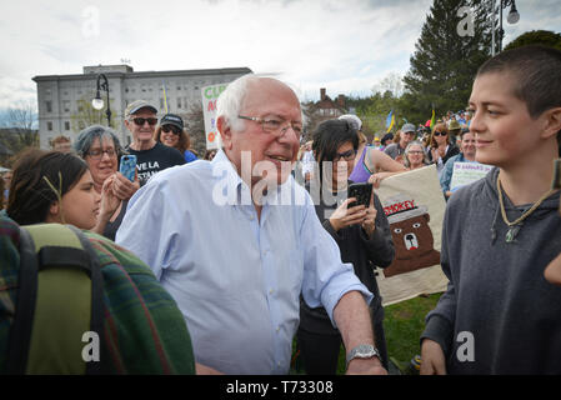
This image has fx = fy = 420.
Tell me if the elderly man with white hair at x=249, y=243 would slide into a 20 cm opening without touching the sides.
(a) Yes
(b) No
(b) No
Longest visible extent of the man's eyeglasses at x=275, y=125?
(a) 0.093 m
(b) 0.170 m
(b) 0.170 m
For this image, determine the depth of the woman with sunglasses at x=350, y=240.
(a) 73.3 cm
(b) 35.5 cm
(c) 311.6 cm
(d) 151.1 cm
(d) 151.1 cm
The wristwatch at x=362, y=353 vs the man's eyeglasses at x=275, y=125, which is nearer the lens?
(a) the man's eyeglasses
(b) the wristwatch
(b) the wristwatch
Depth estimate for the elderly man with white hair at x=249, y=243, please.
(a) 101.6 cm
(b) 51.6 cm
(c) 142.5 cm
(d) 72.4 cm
(a) 101.6 cm
